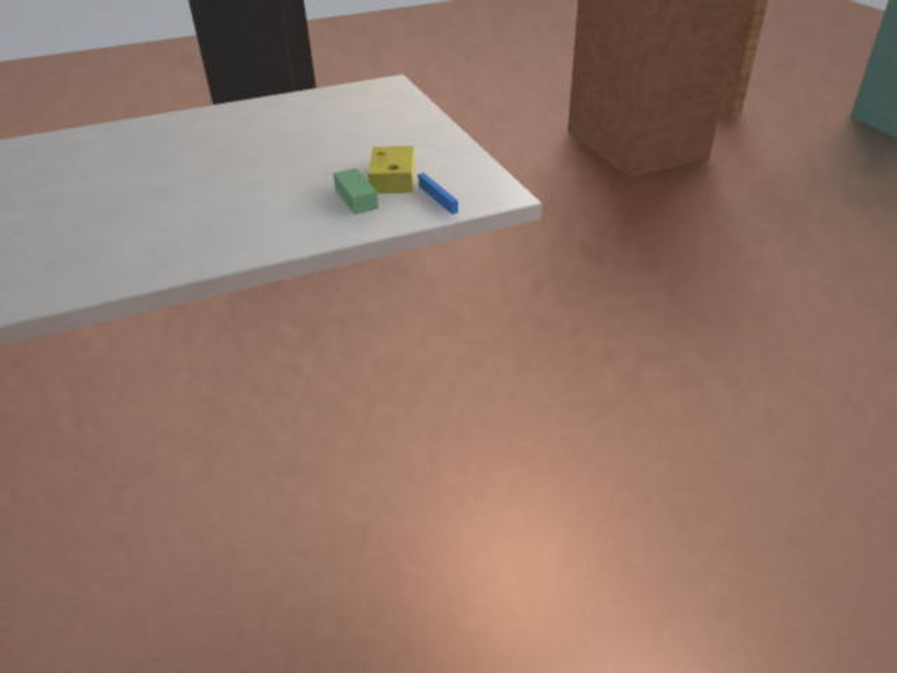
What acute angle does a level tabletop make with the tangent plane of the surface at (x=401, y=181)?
About 90°.
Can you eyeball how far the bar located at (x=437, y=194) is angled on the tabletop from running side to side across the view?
About 61°.
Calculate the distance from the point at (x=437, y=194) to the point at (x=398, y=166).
About 0.087 m.
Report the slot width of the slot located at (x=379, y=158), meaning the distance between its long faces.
About 0.017 m.
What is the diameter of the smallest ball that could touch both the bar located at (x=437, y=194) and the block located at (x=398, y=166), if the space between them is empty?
About 0.008 m.
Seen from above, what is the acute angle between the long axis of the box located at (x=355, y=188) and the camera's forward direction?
About 24°.
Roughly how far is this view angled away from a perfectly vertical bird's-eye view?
About 51°.
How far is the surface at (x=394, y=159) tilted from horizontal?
About 1°.
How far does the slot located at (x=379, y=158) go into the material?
About 0.004 m.
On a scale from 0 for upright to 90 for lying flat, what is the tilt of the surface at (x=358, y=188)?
About 89°.
